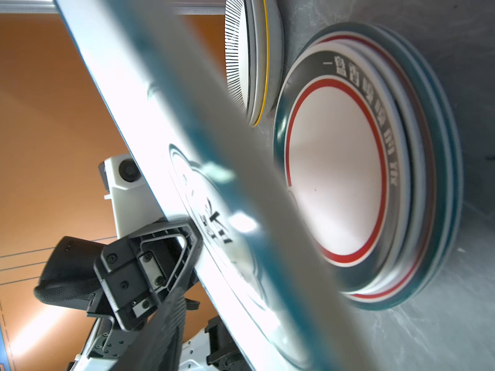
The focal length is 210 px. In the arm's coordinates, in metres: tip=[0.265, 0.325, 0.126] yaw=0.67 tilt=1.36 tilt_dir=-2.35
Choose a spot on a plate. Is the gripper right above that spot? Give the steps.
Plate: pixel (344, 164)
Going straight down, the gripper lands at: (404, 266)
Offset right in the image ≈ -0.066 m
Offset up in the image ≈ 0.020 m
Image right, in the arm's axes = (cos(yaw), sin(yaw)) = (cos(0.67), sin(0.67)) = (0.784, 0.621)
Image up, in the arm's axes = (-sin(yaw), cos(yaw)) = (-0.621, 0.784)
Move = offset right · image right + offset up · image up = -0.066 · (0.784, 0.621) + 0.020 · (-0.621, 0.784) = (-0.064, -0.025) m
Goal = tip + move = (0.265, 0.325) + (-0.064, -0.025) = (0.201, 0.300) m
Distance to move = √((-0.064)² + (-0.025)²) = 0.069 m
Lined up (within 0.02 m)? 0.069 ≥ 0.02, so no
